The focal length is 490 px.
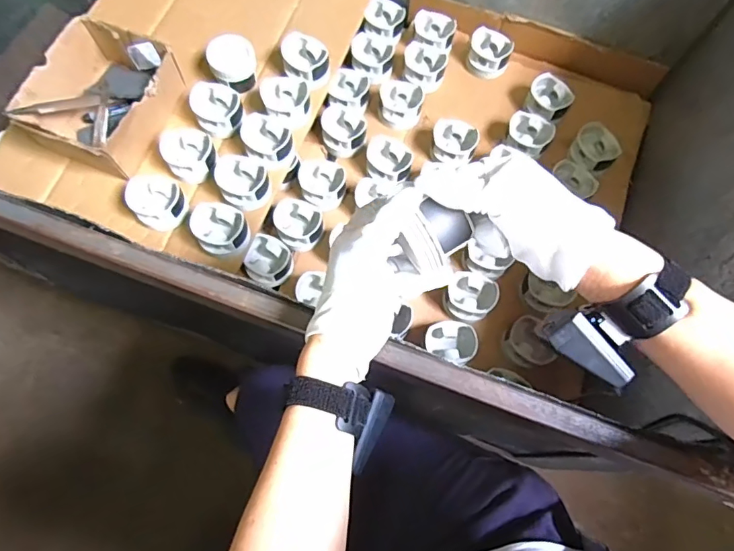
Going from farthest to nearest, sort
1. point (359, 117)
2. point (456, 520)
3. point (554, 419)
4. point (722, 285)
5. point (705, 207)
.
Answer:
point (359, 117) > point (705, 207) > point (722, 285) > point (456, 520) > point (554, 419)

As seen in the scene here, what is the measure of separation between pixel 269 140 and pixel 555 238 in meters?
0.557

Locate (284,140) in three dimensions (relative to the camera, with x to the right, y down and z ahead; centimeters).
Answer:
(-12.8, -20.5, 76.8)

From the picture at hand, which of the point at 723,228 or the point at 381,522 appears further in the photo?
the point at 723,228

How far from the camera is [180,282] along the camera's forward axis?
0.420 metres

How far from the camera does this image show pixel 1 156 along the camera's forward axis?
0.783 meters

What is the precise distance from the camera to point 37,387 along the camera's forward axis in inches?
40.01

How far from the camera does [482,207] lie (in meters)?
0.368

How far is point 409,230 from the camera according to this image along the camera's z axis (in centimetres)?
38.7

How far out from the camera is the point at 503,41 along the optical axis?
923 mm

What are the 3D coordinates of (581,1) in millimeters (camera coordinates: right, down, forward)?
(361, -458, 865)

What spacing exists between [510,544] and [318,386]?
24.0 centimetres

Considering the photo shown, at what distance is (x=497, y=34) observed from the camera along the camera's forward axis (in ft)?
3.036

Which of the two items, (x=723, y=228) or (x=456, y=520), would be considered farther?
(x=723, y=228)

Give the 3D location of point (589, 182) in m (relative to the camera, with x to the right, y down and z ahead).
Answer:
(0.364, -0.150, 0.817)

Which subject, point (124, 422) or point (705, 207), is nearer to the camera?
point (705, 207)

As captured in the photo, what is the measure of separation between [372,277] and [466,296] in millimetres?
395

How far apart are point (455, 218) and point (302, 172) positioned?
0.496 m

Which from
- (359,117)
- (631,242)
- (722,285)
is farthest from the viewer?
(359,117)

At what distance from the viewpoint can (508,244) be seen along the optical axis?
1.207 feet

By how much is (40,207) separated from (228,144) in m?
0.394

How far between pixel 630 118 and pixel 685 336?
702mm

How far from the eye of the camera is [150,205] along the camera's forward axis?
0.737m
